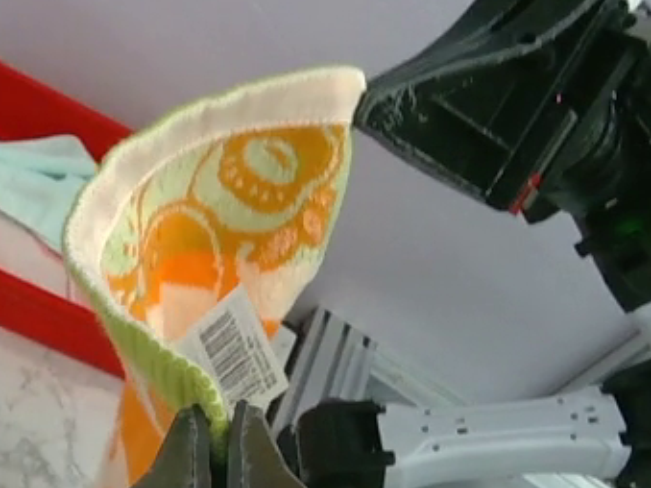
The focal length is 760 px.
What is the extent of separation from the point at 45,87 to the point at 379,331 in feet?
1.604

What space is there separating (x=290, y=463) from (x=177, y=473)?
0.590 m

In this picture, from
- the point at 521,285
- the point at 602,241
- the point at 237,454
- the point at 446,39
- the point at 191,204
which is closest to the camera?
the point at 237,454

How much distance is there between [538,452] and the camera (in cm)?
61.0

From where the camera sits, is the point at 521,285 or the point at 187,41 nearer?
the point at 187,41

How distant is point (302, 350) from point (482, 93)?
58.5 cm

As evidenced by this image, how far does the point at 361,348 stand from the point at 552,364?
0.226 m

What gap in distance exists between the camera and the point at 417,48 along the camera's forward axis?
2.534 ft

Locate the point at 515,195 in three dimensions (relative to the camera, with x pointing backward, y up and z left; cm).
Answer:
(-33.4, 2.0, -7.9)

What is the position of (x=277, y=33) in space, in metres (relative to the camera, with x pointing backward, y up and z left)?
(-0.789, 0.212, 0.051)

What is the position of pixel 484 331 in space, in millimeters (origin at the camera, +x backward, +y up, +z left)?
(-928, -106, -189)

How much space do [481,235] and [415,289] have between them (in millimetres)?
104

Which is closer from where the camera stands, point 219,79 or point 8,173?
point 8,173

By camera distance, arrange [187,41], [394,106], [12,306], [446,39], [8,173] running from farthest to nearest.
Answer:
[187,41]
[8,173]
[12,306]
[446,39]
[394,106]

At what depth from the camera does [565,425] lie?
61.4 centimetres

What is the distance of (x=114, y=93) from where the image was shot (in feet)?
2.798

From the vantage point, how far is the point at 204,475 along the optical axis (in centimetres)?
10.4

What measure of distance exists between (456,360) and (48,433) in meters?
0.530

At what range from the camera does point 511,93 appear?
32.9 cm

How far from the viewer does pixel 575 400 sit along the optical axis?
0.628 m

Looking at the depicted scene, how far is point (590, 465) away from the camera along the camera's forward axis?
0.617 meters

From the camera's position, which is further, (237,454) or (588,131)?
(588,131)

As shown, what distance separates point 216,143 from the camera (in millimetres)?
214
